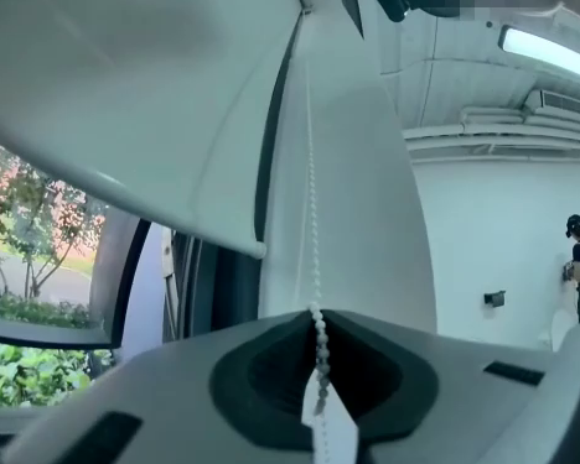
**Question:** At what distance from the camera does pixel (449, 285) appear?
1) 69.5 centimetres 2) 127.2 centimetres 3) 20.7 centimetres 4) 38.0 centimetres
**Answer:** 2)

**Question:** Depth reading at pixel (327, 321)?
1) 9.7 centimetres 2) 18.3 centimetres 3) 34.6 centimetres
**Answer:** 1)

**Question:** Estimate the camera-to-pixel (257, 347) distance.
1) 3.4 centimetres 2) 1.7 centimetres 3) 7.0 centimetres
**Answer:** 3)

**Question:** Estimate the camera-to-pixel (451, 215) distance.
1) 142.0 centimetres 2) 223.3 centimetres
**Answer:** 1)

